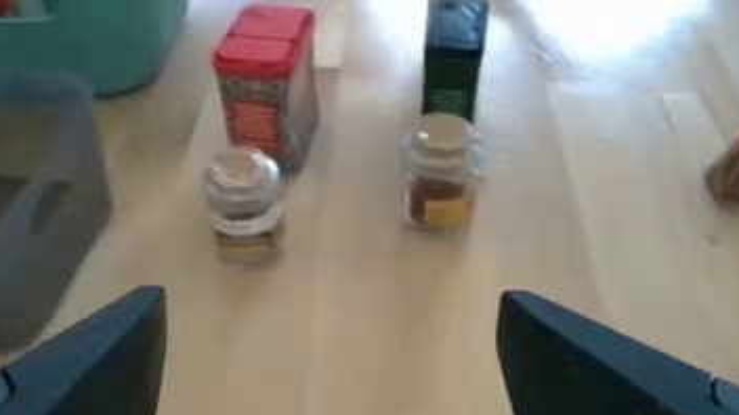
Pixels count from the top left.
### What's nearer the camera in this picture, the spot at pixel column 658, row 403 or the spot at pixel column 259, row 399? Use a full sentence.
Of the spot at pixel column 658, row 403 and the spot at pixel column 259, row 399, the shallower in depth is the spot at pixel column 658, row 403.

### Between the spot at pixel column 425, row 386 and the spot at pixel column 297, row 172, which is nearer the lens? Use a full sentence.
Checking the spot at pixel column 297, row 172 against the spot at pixel column 425, row 386, the one with less depth is the spot at pixel column 425, row 386.

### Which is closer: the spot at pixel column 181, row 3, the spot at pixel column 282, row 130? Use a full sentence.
In the comparison between the spot at pixel column 181, row 3 and the spot at pixel column 282, row 130, the closer to the camera is the spot at pixel column 282, row 130.

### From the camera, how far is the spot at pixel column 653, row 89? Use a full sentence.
The estimated depth of the spot at pixel column 653, row 89 from the camera is 0.479 m.

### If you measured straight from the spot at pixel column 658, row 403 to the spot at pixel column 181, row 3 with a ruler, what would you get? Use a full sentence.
The segment joining the spot at pixel column 658, row 403 and the spot at pixel column 181, row 3 has a length of 0.518 m.

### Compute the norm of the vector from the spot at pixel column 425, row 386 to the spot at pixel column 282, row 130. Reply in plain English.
Straight-line distance, the spot at pixel column 425, row 386 to the spot at pixel column 282, row 130: 0.164 m.

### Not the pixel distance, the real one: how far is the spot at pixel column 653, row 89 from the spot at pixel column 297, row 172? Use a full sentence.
The Euclidean distance from the spot at pixel column 653, row 89 to the spot at pixel column 297, row 172 measures 0.245 m.

